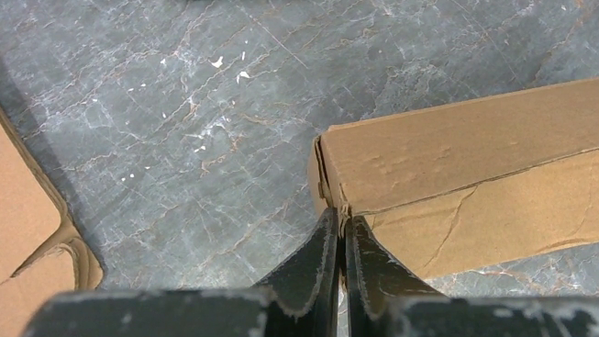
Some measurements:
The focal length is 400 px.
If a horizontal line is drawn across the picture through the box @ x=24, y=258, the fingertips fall above it.
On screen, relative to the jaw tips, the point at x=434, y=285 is lower.
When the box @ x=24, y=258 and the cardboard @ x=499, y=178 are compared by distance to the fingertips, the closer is the cardboard.
